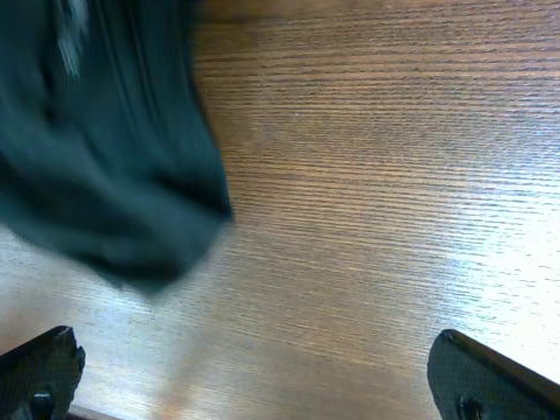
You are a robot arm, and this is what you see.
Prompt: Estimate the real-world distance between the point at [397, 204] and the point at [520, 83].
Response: 6.4cm

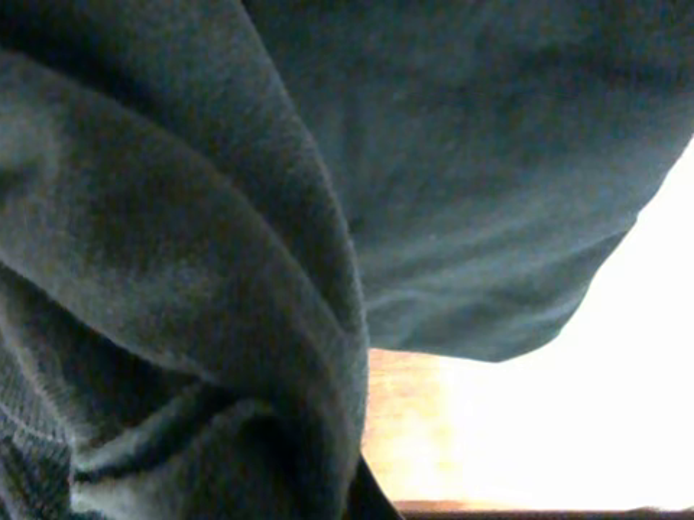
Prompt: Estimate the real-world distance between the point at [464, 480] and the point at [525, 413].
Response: 7.7cm

